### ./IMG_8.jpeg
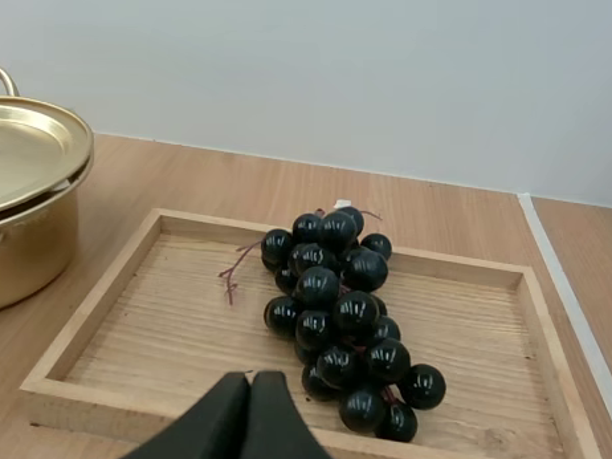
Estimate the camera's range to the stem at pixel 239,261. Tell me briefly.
I'd estimate 33.5cm.
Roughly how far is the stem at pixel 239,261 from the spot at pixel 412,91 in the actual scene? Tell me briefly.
Roughly 21.8cm.
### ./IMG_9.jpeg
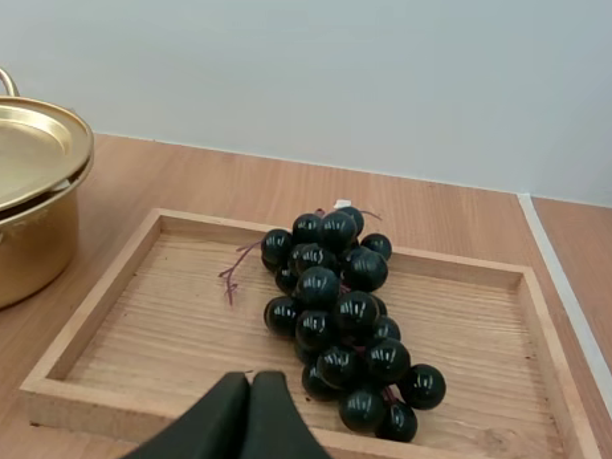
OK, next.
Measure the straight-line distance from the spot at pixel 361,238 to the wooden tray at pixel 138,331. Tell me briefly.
Around 18.0cm, point to point.
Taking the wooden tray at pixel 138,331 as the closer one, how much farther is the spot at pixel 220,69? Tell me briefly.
That's about 17.2cm.
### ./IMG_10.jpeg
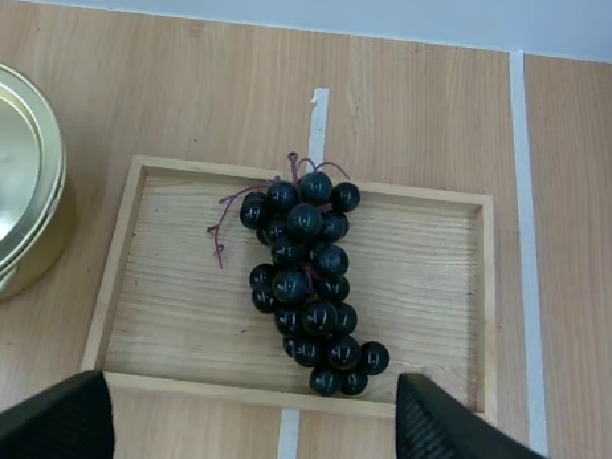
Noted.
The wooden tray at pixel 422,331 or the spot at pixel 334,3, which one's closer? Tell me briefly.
The nearer one is the wooden tray at pixel 422,331.
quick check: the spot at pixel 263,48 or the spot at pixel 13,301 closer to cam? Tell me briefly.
The nearer one is the spot at pixel 13,301.
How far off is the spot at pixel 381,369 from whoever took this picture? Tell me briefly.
That's 31.1cm.
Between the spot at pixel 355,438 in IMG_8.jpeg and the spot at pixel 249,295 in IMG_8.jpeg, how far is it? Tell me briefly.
Looks like 12.1cm.
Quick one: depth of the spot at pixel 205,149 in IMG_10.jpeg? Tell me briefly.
Somewhere near 40.2cm.
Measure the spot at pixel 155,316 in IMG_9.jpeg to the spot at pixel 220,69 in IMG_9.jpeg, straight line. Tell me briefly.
Around 24.7cm.
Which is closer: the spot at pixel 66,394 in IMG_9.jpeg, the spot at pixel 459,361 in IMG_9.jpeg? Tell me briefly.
The nearer one is the spot at pixel 66,394 in IMG_9.jpeg.
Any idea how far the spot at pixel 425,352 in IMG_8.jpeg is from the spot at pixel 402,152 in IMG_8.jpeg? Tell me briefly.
I get 23.1cm.
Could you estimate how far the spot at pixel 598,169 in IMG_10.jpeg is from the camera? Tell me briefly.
Roughly 40.4cm.
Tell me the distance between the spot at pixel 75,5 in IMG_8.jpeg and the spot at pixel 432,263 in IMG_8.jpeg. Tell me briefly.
It comes to 36.0cm.
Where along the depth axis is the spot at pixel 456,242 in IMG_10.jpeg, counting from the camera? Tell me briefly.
That's 37.0cm.
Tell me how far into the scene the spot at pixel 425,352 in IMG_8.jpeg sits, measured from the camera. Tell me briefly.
Around 28.6cm.
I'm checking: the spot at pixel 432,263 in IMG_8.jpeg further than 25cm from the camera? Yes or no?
yes
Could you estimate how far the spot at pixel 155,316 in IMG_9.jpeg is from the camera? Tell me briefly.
Looks like 29.0cm.
